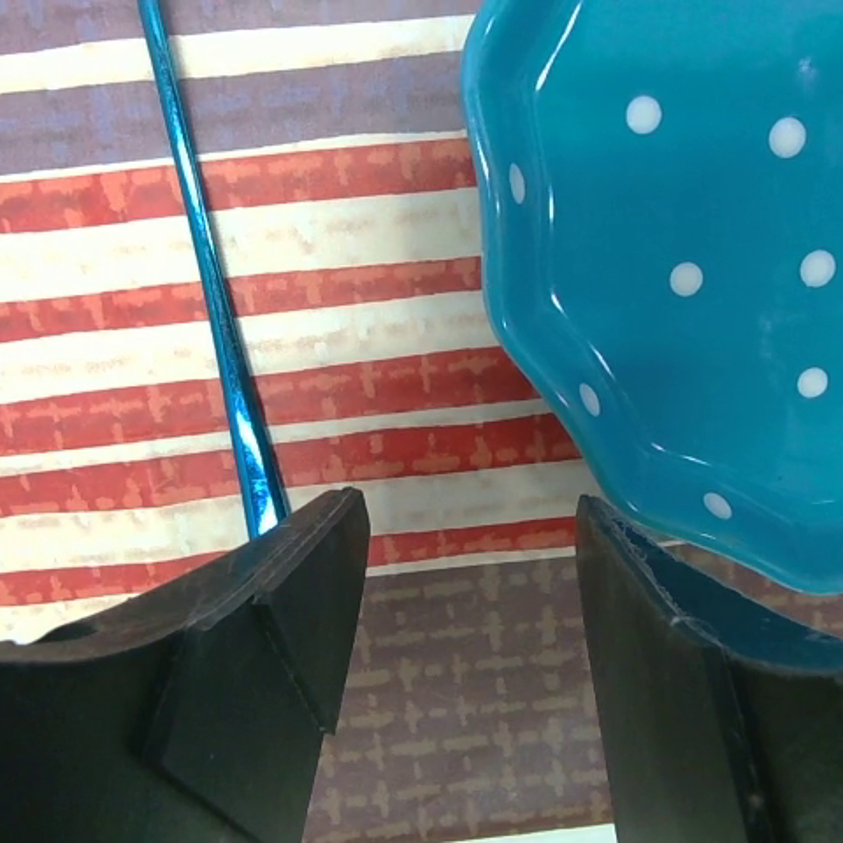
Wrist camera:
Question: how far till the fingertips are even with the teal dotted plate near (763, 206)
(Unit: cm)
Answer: 5.4

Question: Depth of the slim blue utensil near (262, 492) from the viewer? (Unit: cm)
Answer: 17.2

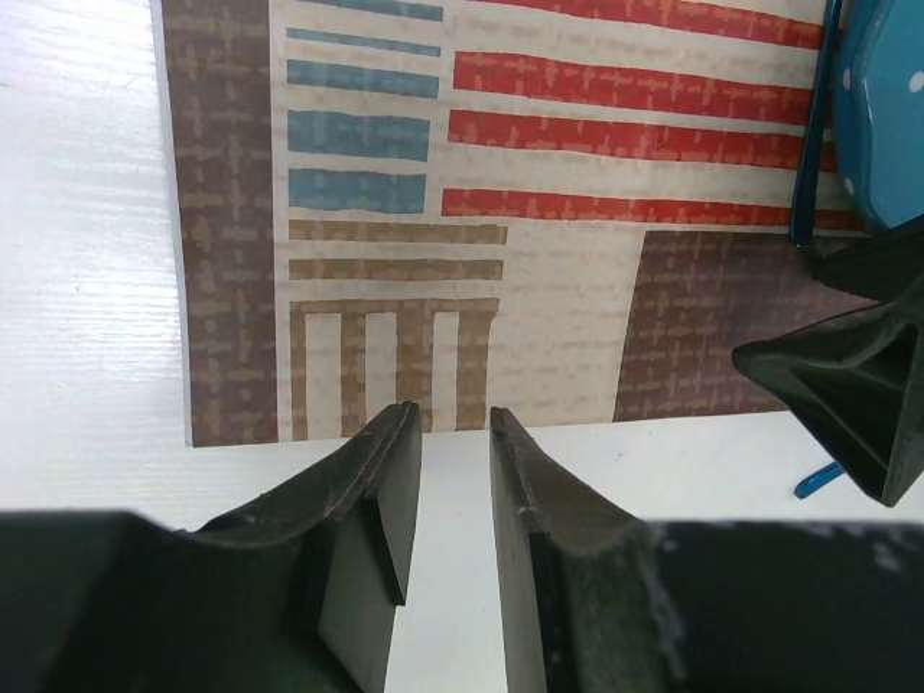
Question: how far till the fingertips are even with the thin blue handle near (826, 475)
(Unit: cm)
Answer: 6.4

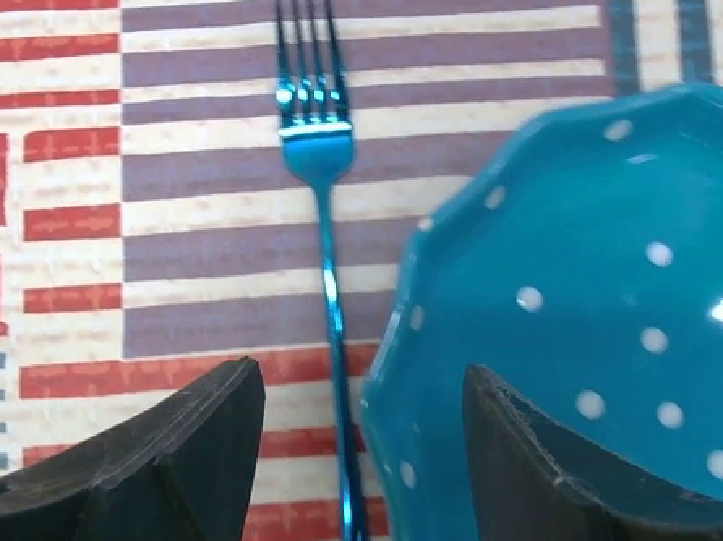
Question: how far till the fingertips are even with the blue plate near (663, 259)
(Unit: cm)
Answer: 5.8

